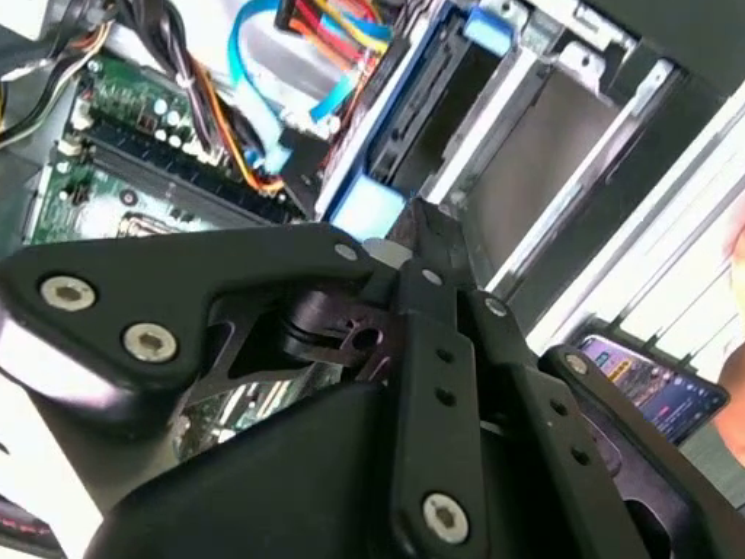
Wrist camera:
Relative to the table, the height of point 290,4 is 16.2 cm.
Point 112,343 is 32.0 cm above the table.
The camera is 37.5 cm above the table.
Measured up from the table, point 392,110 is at 14.6 cm.
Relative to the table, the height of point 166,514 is 33.7 cm.
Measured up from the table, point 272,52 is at 0.0 cm.
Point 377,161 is 15.2 cm above the table.
